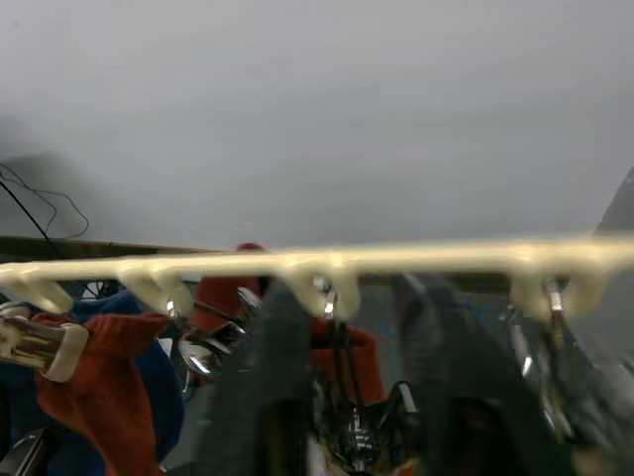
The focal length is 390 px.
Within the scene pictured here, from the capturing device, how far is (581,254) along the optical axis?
7.7cm

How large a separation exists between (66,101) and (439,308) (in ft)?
3.494

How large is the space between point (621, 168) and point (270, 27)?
2.579 feet

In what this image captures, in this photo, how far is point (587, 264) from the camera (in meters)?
0.076

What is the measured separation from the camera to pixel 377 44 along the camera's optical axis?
2.375 ft

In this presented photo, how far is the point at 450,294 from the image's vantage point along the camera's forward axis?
0.259 feet

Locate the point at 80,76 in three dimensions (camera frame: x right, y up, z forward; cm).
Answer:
(-52.6, 35.4, 84.2)

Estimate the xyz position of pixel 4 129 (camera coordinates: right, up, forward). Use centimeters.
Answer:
(-79.8, 27.3, 96.5)

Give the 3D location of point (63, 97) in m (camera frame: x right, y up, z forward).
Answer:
(-0.590, 0.322, 0.881)

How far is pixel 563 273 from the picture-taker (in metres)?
0.077

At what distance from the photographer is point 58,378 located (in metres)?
0.157

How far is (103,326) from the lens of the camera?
168 mm

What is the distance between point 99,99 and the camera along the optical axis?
2.862 ft

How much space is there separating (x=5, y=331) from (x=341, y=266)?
128mm

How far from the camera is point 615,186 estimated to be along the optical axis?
0.848 metres
